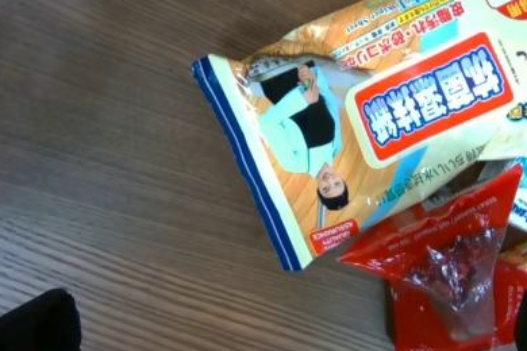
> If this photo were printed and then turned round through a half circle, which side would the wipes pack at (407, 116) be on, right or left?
Left
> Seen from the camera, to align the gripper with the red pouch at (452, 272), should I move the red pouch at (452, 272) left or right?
Left
